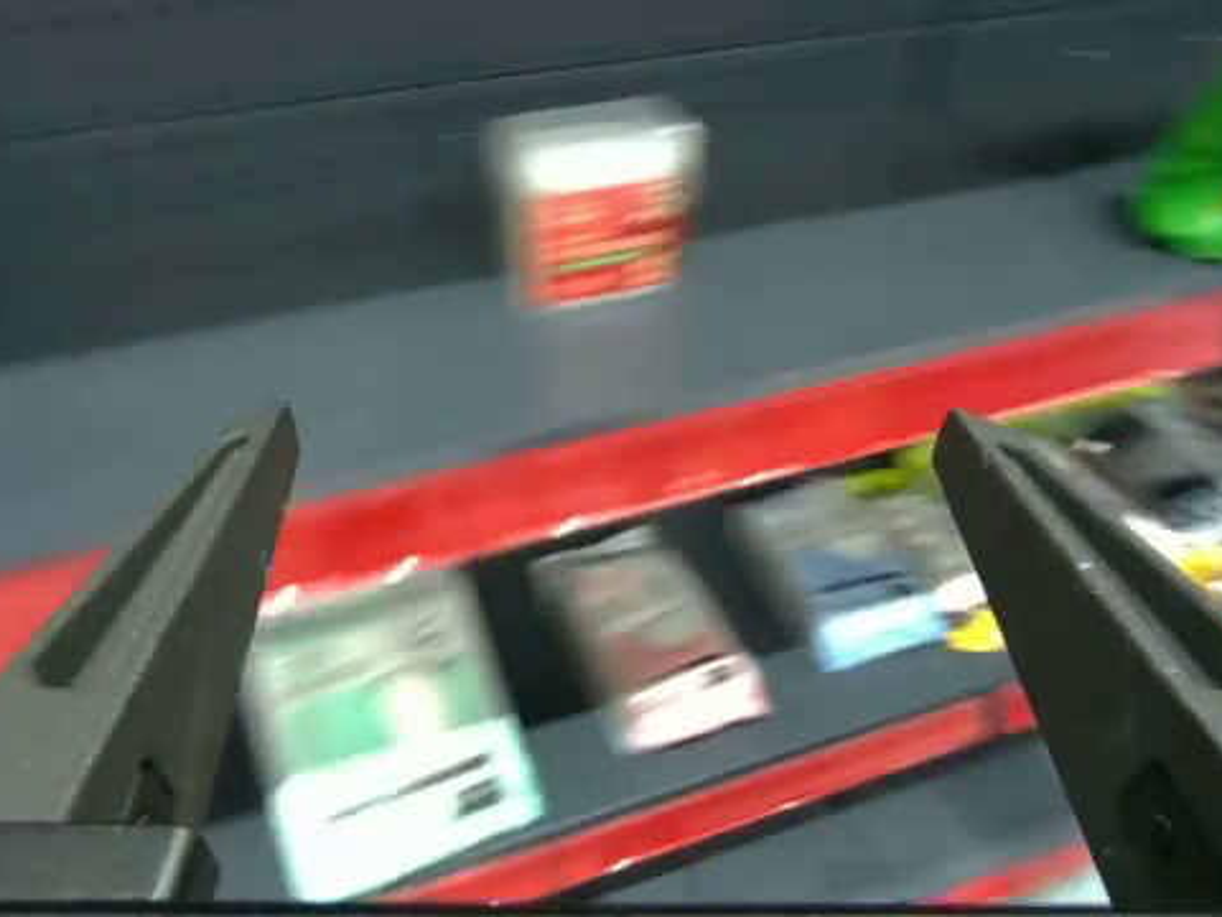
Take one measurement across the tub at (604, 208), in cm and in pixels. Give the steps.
Actual size ≈ 9.8 cm
Edge pixels: (590, 106), (617, 295)
Apparent size = √((617 − 590)² + (295 − 106)²) = 191 px
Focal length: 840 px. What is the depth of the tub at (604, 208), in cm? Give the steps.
Depth = focal length × actual size ÷ apparent size = 840 × 9.8 ÷ 191 = 43.1 cm
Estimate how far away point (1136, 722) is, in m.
0.084
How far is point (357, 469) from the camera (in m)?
0.367
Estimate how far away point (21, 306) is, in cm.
50.0
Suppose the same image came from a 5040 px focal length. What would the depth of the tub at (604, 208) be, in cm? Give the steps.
Depth = focal length × actual size ÷ apparent size = 5040 × 9.8 ÷ 191 = 258.6 cm
